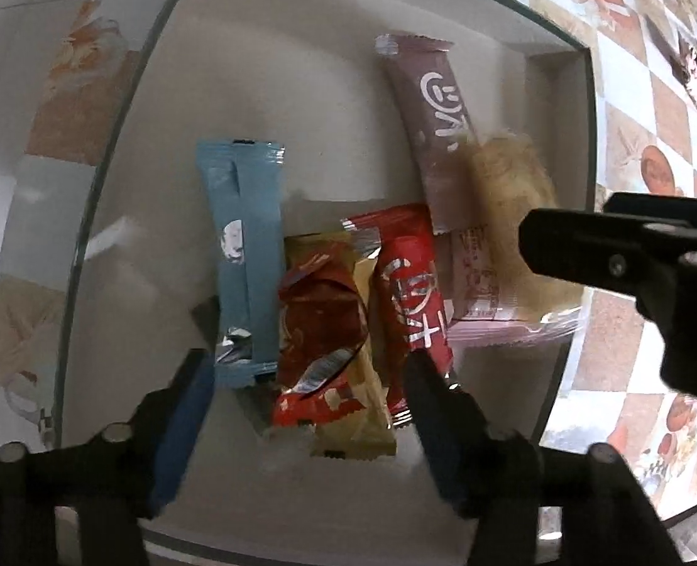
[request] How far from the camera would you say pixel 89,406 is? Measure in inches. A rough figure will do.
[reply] 6 inches
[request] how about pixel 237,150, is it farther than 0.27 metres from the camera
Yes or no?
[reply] no
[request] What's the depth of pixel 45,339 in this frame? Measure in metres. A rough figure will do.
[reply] 0.15 metres
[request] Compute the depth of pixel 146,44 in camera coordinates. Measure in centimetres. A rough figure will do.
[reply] 12 centimetres
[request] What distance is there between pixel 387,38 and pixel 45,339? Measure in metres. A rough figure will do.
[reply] 0.23 metres
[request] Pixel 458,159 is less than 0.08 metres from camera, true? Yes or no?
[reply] no
